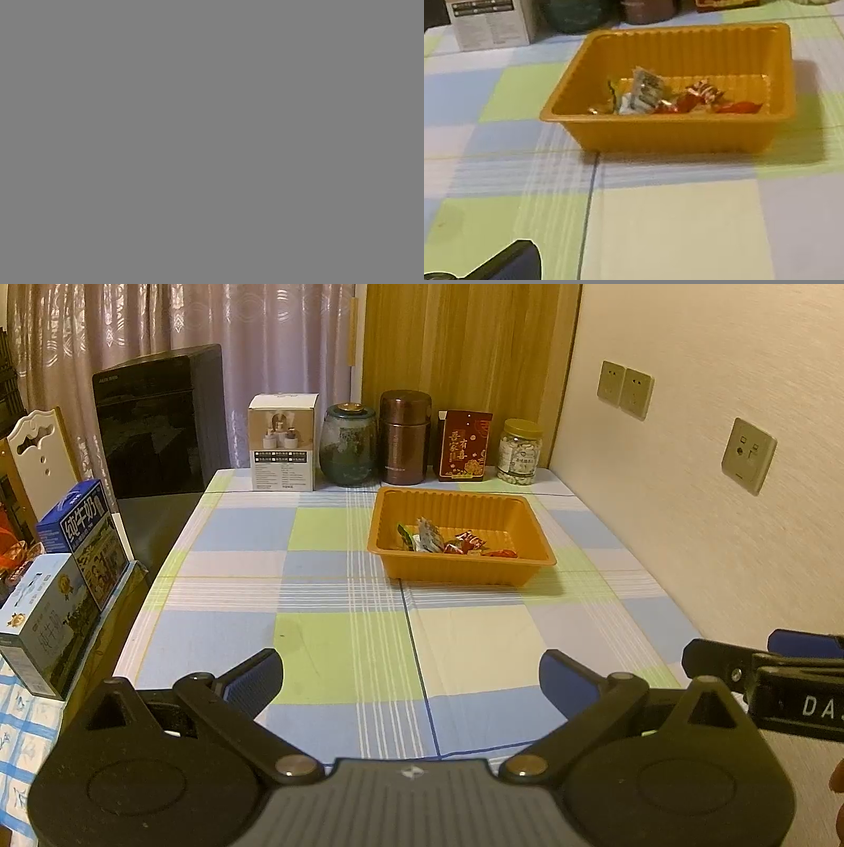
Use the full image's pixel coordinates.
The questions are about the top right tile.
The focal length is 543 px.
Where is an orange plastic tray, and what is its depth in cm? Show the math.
Location: (579, 82)
Edge pixels: (550, 95), (795, 87)
Apparent size = √((795 − 550)² + (95 − 87)²) = 245 px
Real size ≈ 27.2 cm
Depth = focal length × real size / apparent size = 543 × 27.2 / 245 = 60.3 cm
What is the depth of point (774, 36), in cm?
68.1
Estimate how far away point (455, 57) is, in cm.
84.9
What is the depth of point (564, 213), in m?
0.535
